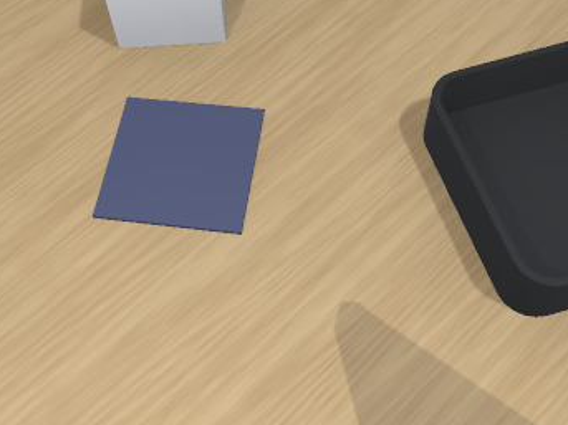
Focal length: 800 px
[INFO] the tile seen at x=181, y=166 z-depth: 38.9 cm
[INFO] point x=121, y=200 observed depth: 38.0 cm
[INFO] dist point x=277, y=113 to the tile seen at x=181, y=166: 5.7 cm
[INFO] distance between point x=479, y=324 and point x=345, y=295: 5.8 cm
